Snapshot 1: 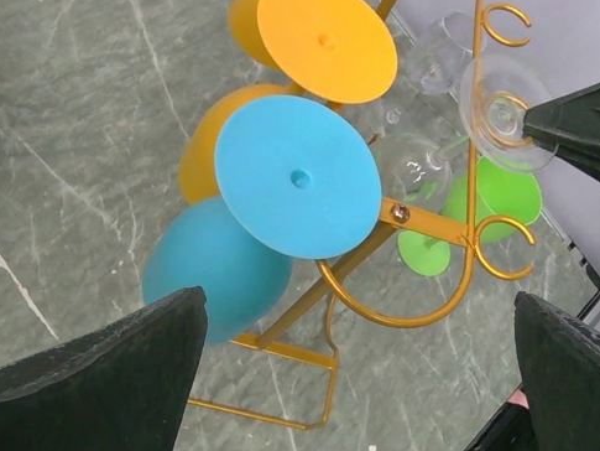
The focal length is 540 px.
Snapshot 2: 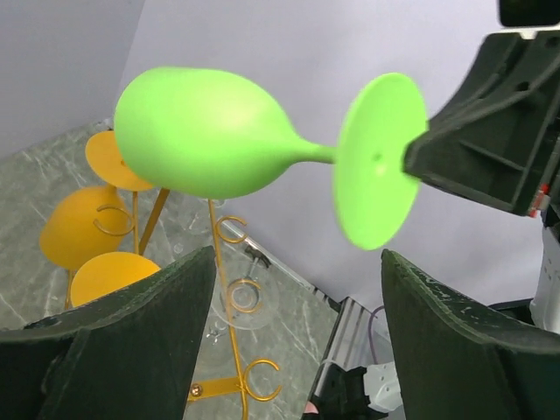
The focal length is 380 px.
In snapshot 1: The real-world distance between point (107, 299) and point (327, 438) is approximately 25 centimeters.
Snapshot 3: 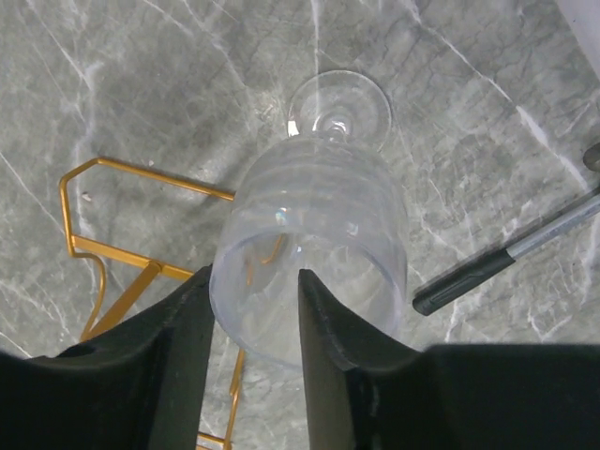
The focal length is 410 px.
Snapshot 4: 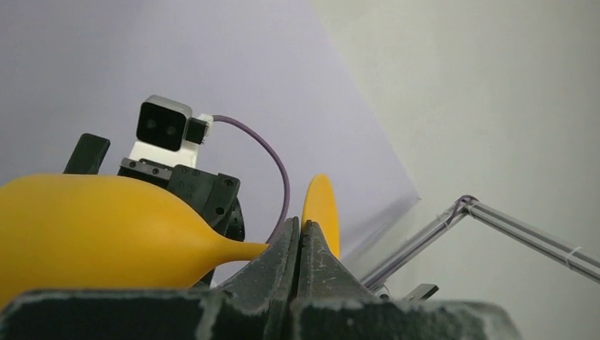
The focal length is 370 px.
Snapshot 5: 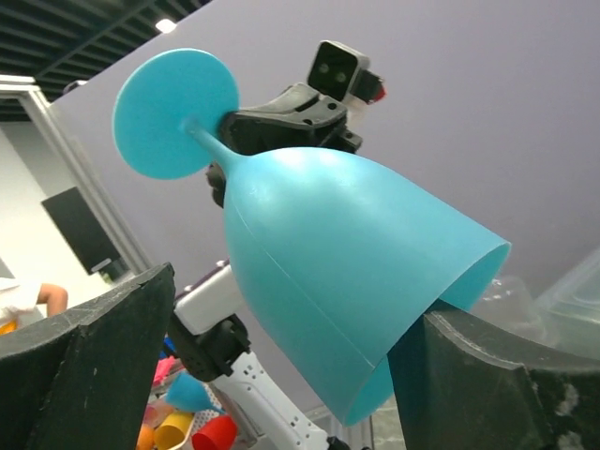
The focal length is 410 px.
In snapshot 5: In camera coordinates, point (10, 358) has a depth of 6 centimeters.
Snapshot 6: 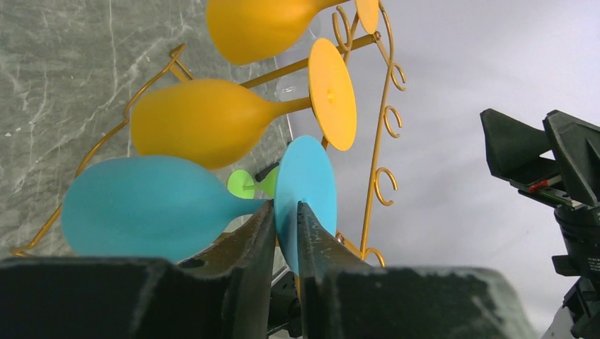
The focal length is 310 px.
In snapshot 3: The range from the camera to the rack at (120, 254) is 30 centimeters.
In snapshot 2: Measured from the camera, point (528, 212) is 20 centimeters away.
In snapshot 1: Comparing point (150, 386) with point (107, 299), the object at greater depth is point (107, 299).
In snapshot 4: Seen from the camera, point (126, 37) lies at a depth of 70 centimeters.
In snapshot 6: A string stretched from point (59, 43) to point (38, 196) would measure 18 centimeters.
